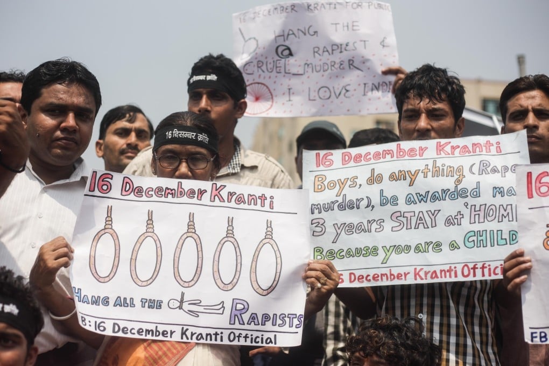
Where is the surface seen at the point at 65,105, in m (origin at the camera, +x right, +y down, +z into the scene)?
(-1.17, -0.43, 3.78)

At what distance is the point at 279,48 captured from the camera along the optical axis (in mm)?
5723

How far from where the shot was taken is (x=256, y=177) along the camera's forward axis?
197 inches

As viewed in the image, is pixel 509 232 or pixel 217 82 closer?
pixel 509 232

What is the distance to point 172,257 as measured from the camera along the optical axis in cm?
347

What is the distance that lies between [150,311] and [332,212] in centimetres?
119

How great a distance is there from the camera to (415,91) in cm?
436

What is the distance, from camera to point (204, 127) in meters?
3.99

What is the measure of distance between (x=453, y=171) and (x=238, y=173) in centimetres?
175

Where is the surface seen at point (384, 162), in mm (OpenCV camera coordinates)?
(646, -119, 3963)

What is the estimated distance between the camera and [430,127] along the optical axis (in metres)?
4.20

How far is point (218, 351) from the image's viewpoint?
3.43 metres

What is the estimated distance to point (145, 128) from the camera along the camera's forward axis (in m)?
6.20

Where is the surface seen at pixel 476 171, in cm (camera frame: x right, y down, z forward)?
(116, -7, 387)

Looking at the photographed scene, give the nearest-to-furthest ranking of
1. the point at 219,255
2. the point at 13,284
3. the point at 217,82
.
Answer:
the point at 13,284, the point at 219,255, the point at 217,82

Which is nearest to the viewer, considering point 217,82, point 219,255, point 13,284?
point 13,284

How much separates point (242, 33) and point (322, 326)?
2.75 meters

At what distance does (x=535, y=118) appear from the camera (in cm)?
410

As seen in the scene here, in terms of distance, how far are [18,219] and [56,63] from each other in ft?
3.13

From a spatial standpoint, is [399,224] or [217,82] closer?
[399,224]

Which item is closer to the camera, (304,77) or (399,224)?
(399,224)

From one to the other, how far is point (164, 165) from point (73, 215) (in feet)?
1.86

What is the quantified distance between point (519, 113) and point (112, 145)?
3.52 meters
